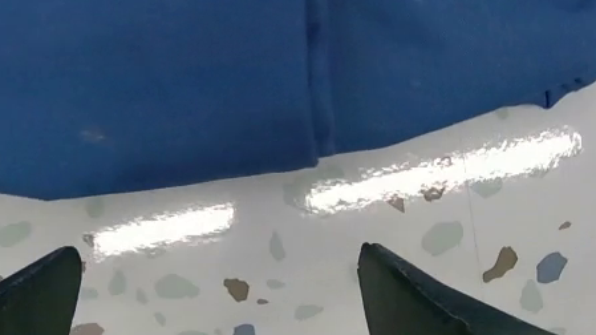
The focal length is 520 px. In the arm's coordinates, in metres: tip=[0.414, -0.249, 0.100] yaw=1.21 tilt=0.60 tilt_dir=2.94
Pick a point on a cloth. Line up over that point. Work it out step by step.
Cloth: at (52, 19)
Going straight down, the gripper lands at: (249, 174)
Offset right in the picture ≈ -0.059 m
Offset up in the picture ≈ 0.065 m
Picture right, in the arm's axes = (cos(yaw), sin(yaw)) = (cos(1.21), sin(1.21)) = (0.353, 0.936)
Picture up, in the arm's axes = (-sin(yaw), cos(yaw)) = (-0.936, 0.353)
Move = offset right · picture right + offset up · picture up = -0.059 · (0.353, 0.936) + 0.065 · (-0.936, 0.353) = (-0.082, -0.032) m
Target = tip + move = (0.414, -0.249) + (-0.082, -0.032) = (0.332, -0.281) m
Length of the move = √((-0.082)² + (-0.032)²) = 0.088 m
Lined up before moving (within 0.02 m)? 0.088 ≥ 0.02, so no
